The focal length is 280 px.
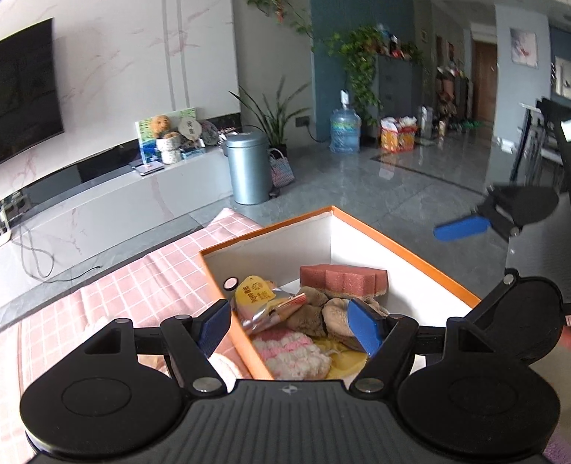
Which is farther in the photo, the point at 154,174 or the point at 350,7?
the point at 350,7

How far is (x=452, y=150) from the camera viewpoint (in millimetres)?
2603

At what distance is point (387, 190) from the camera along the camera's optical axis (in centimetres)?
171.1

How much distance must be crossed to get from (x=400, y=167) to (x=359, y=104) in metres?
0.806

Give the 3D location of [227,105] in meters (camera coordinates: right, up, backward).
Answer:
(-0.406, 0.882, -1.748)

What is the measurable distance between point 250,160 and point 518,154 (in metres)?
2.312

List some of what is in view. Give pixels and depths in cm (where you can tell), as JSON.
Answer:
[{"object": "pink-and-white fluffy cloth", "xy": [292, 352]}, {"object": "red sponge", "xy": [343, 282], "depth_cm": 30.9}, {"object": "tan plush cloth", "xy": [336, 317]}, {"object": "yellow cloth", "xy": [347, 358]}, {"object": "TV console", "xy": [103, 214], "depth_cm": 122.7}, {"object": "tablecloth", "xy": [103, 299], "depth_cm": 40.4}]

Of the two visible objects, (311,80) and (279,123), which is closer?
(279,123)

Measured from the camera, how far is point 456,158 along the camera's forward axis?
92.59 inches

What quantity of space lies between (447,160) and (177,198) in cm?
236.8

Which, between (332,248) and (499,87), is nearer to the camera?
(332,248)

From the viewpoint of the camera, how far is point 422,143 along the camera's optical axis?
2778 mm

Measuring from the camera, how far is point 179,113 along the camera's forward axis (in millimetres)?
1537

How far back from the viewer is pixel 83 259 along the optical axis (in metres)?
1.212

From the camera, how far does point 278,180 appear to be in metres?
1.791

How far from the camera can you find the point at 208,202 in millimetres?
1658

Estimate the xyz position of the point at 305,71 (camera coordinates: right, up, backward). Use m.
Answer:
(0.163, 1.364, -2.055)

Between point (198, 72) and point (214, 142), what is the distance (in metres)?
0.502
